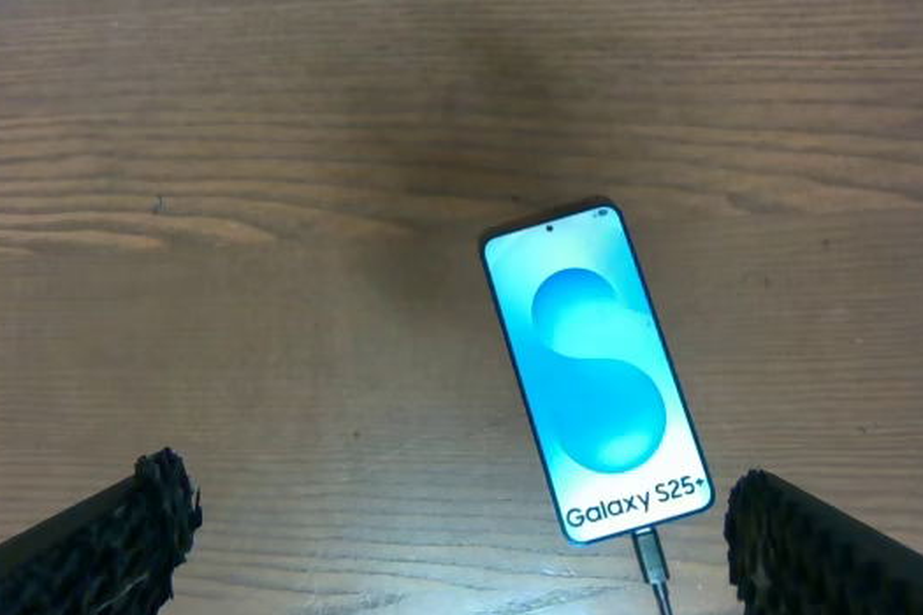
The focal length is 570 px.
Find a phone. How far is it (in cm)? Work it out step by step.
Location: (593, 369)
Opposite edges: (523, 392), (664, 349)
Span in the image = √((664 − 523)² + (392 − 349)²) = 147 px
Physical span ≈ 7.3 cm
Distance from the camera = focal length × physical span ÷ span in the image = 570 × 7.3 ÷ 147 = 28.3 cm
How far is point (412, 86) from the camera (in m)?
0.320
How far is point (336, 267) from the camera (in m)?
0.305
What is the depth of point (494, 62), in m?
0.320
